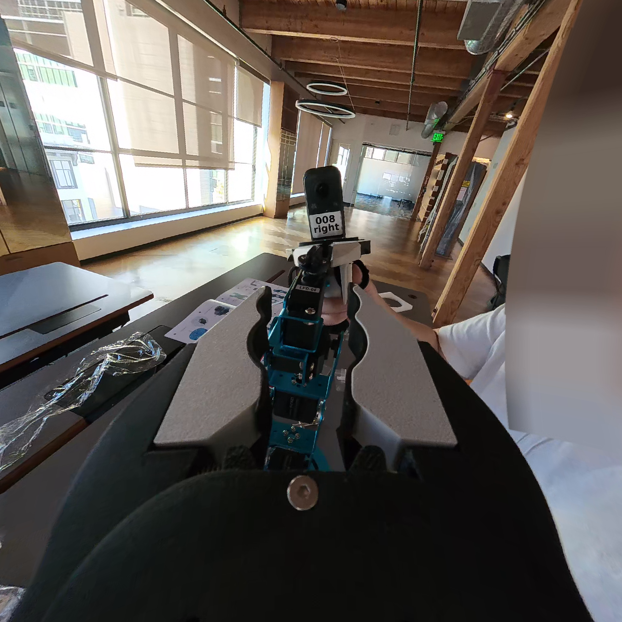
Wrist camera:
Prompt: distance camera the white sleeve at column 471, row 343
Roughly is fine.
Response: 0.43m

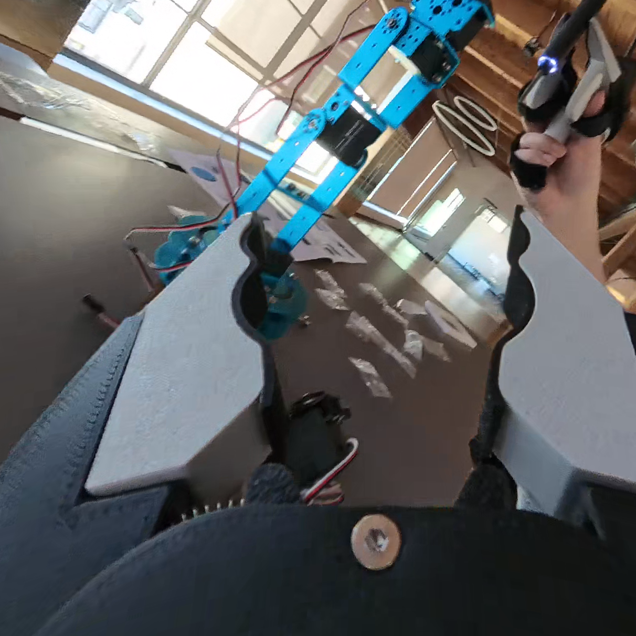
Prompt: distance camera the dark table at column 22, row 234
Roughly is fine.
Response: 0.34m

